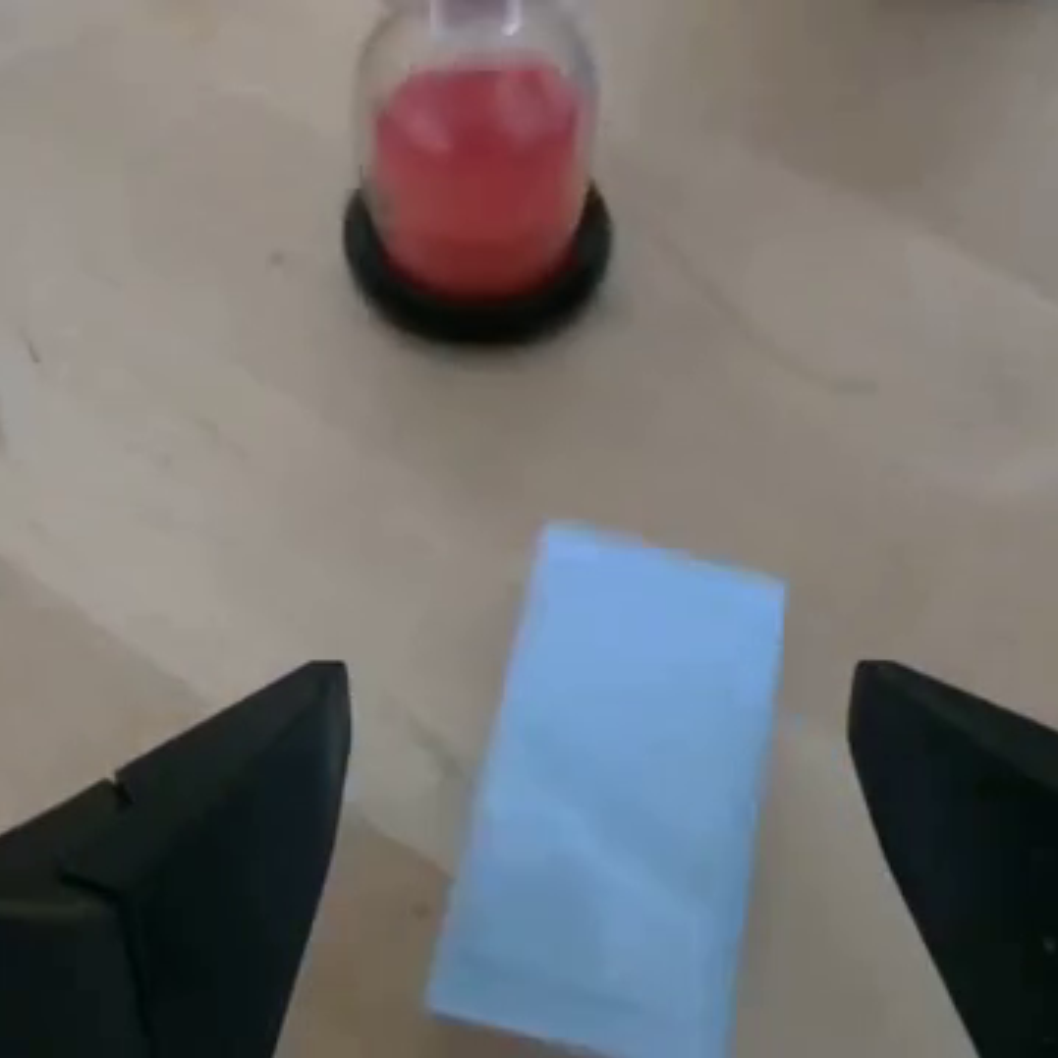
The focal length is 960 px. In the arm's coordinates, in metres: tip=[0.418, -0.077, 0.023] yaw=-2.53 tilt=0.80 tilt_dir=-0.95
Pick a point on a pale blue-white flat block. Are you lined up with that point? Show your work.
Pale blue-white flat block: at (623, 782)
Going straight down, the gripper lands at: (588, 727)
Offset right in the image ≈ 0.005 m
Offset up in the image ≈ -0.007 m
Image right, in the arm's axes = (cos(yaw), sin(yaw)) = (cos(-2.53), sin(-2.53)) = (-0.819, -0.574)
Image up, in the arm's axes = (-sin(yaw), cos(yaw)) = (0.574, -0.819)
Move = offset right · image right + offset up · image up = 0.005 · (-0.819, -0.574) + (-0.007) · (0.574, -0.819) = (-0.008, 0.003) m
New position = tip + move = (0.418, -0.077) + (-0.008, 0.003) = (0.410, -0.074) m
Distance to move = √((-0.008)² + 0.003²) = 0.009 m
Lined up (within 0.02 m)? 0.009 < 0.02, so yes
